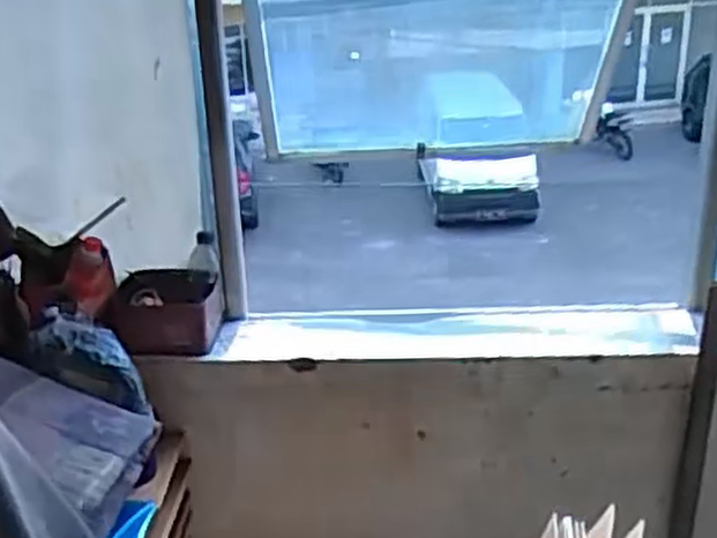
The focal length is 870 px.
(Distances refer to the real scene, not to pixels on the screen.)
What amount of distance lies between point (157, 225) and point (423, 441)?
69.4 centimetres

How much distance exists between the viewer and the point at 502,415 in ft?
5.313

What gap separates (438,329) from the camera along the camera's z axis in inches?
65.80

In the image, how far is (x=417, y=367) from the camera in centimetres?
162.7

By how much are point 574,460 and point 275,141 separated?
4.397 feet

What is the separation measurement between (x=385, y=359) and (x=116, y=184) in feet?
2.217

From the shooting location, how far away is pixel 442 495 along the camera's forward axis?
173.6cm

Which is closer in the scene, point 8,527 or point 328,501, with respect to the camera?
point 8,527

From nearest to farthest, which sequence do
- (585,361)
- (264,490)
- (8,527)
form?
(8,527), (585,361), (264,490)

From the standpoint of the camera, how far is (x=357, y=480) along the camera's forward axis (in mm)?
1742

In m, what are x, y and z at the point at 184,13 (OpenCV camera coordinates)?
(-0.337, -0.495, 1.654)

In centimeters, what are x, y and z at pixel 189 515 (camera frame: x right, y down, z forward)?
(-34.4, 50.3, 175.7)

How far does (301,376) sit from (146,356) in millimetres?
299

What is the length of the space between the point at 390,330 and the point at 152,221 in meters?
0.547

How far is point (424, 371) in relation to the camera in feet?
5.329

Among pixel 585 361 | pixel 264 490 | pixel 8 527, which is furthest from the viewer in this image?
pixel 264 490

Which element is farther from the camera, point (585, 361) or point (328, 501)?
point (328, 501)

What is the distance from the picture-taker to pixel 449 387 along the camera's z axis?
161.0 centimetres

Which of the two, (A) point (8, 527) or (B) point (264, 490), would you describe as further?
(B) point (264, 490)

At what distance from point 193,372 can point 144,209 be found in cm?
39.3

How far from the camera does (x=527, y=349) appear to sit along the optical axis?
1623mm

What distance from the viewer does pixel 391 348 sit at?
5.400 feet

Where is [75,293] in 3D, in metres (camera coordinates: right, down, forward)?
(-0.510, 0.045, 1.532)
